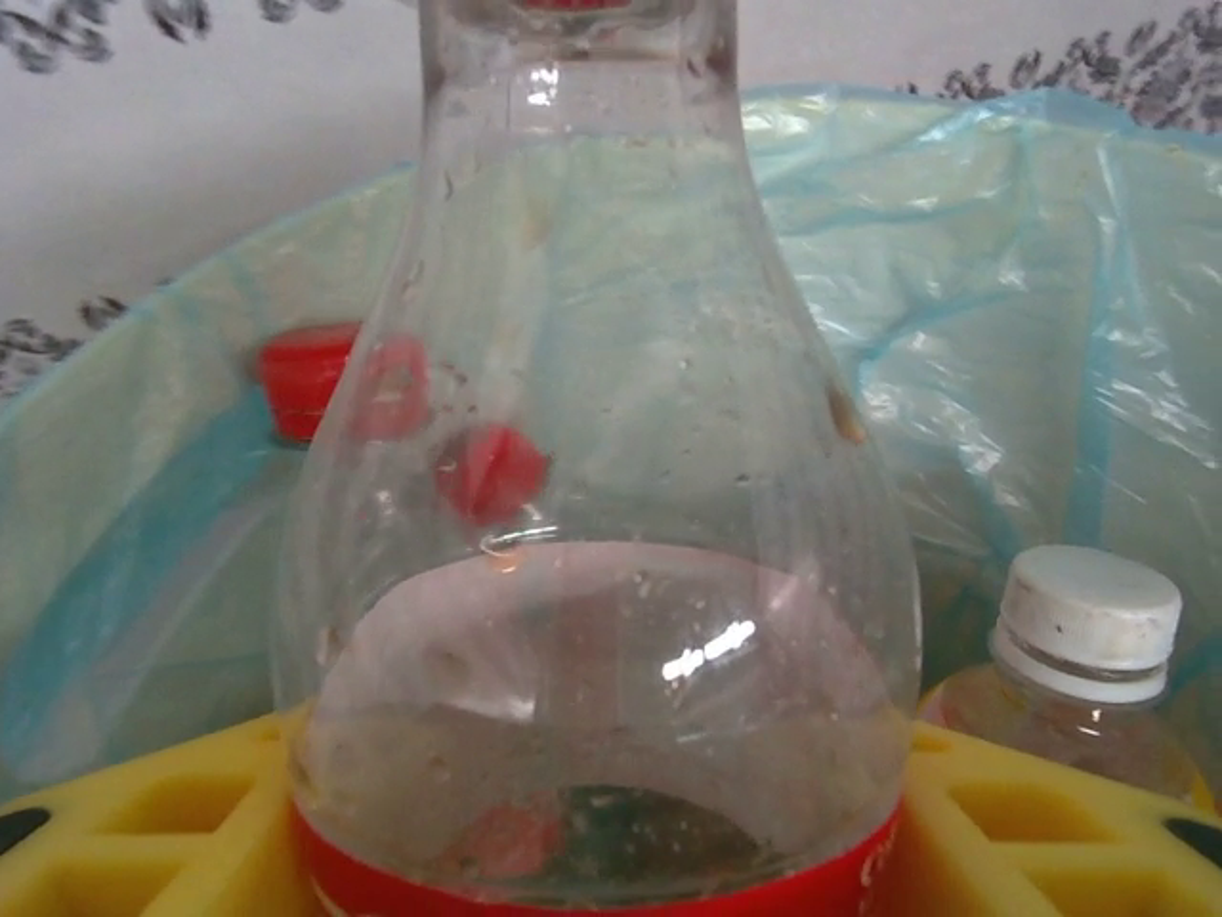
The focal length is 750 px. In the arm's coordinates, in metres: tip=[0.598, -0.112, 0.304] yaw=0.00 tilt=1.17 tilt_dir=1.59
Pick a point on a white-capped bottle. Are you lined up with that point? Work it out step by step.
White-capped bottle: pixel (1091, 619)
Where the gripper would land if lowered straight down: (604, 739)
Offset right in the image ≈ 0.095 m
Offset up in the image ≈ 0.040 m
Image right, in the arm's axes = (cos(yaw), sin(yaw)) = (cos(0.00), sin(0.00)) = (1.000, 0.000)
Image up, in the arm's axes = (-sin(yaw), cos(yaw)) = (0.000, 1.000)
Move = offset right · image right + offset up · image up = 0.095 · (1.000, 0.000) + 0.040 · (0.000, 1.000) = (0.095, 0.040) m
New position = tip + move = (0.598, -0.112) + (0.095, 0.040) = (0.693, -0.072) m
Length of the move = √(0.095² + 0.040²) = 0.103 m
Lined up (within 0.02 m)? 0.103 ≥ 0.02, so no
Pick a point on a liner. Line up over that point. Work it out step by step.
Liner: pixel (993, 287)
Where the gripper would land if lowered straight down: (604, 739)
Offset right in the image ≈ 0.088 m
Offset up in the image ≈ 0.108 m
Image right, in the arm's axes = (cos(yaw), sin(yaw)) = (cos(0.00), sin(0.00)) = (1.000, 0.000)
Image up, in the arm's axes = (-sin(yaw), cos(yaw)) = (0.000, 1.000)
Move = offset right · image right + offset up · image up = 0.088 · (1.000, 0.000) + 0.108 · (0.000, 1.000) = (0.088, 0.108) m
New position = tip + move = (0.598, -0.112) + (0.088, 0.108) = (0.686, -0.004) m
Length of the move = √(0.088² + 0.108²) = 0.139 m
Already lined up (within 0.02 m)? 0.139 ≥ 0.02, so no
